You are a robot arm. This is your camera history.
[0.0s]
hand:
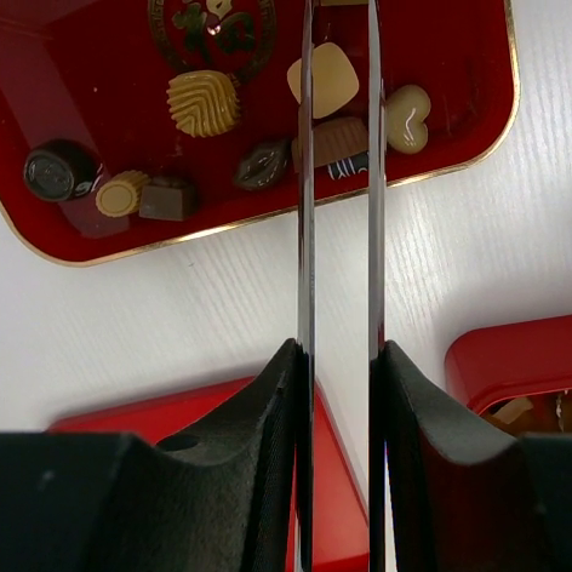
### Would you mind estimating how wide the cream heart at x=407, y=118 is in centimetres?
approximately 1.7 cm

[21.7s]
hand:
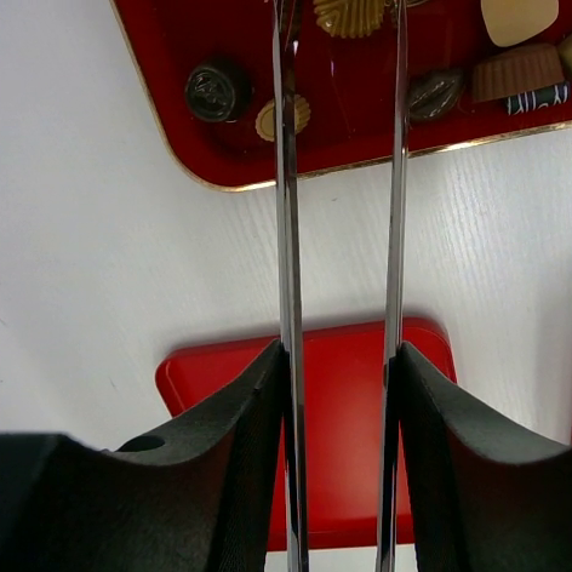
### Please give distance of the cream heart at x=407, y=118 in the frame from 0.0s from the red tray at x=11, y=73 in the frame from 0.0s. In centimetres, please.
approximately 18.0 cm

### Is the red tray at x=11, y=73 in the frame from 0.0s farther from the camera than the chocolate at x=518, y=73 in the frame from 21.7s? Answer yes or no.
yes

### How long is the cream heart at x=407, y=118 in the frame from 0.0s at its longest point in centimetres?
approximately 2.8 cm

